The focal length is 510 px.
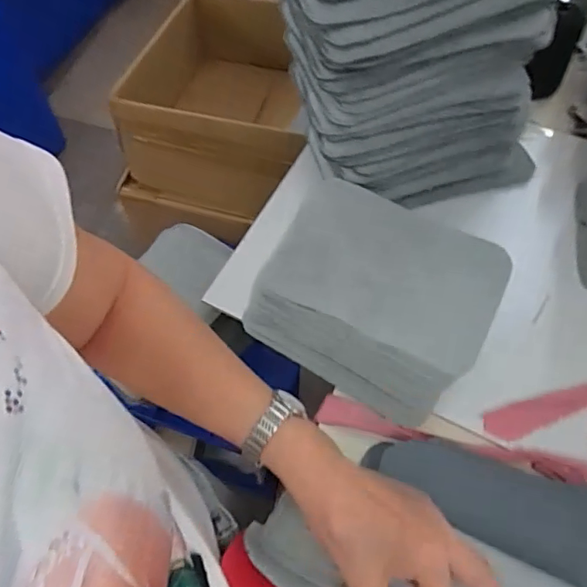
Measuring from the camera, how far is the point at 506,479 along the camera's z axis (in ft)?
1.62

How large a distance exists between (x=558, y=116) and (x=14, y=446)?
2.561 ft

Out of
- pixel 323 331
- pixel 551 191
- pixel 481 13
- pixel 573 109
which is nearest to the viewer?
pixel 481 13

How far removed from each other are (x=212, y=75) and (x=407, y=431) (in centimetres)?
103.0

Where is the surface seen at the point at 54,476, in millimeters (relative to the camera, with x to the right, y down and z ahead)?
(-79, 61, 169)

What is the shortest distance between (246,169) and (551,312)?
1.733ft

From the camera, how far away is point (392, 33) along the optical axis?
43.4cm

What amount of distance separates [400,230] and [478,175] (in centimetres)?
15.5

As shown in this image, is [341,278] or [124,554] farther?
[341,278]

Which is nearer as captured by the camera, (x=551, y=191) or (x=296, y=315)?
(x=296, y=315)

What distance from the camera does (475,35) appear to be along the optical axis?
46.7 centimetres

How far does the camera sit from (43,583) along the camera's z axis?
156 millimetres

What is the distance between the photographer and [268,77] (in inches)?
46.38

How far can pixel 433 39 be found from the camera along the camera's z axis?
0.45 metres

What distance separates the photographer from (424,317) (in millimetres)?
521

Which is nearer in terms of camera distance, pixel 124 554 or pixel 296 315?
pixel 124 554

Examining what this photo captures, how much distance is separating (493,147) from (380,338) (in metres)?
0.28

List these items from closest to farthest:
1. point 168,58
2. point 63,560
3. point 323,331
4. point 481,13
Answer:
point 63,560
point 481,13
point 323,331
point 168,58

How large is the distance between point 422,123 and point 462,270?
6.34 inches

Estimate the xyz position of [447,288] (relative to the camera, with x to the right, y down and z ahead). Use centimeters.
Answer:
(15.8, -0.5, 53.1)

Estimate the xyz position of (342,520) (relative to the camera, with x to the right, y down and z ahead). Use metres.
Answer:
(0.029, 0.135, 0.303)

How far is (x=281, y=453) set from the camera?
12.54 inches

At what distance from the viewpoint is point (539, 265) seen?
23.74 inches
